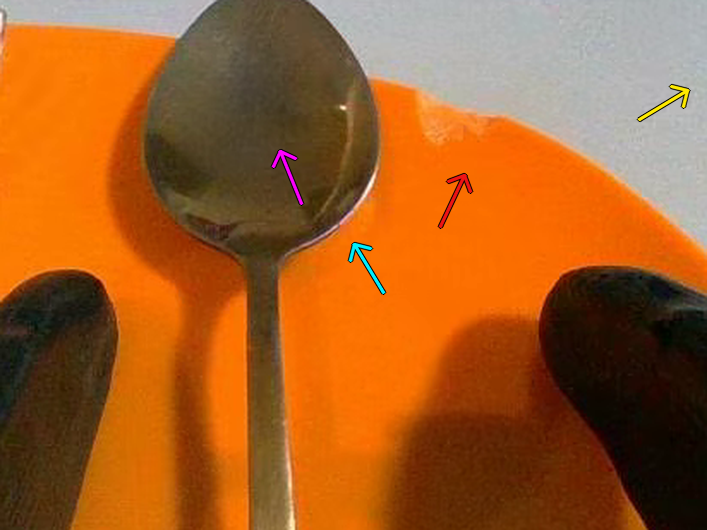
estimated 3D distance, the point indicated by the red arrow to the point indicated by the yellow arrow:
6.2 centimetres
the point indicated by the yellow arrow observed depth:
15.2 centimetres
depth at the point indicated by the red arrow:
12.3 centimetres
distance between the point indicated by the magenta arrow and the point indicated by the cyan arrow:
2.0 centimetres
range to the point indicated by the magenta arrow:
11.4 centimetres
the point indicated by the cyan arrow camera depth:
11.5 centimetres
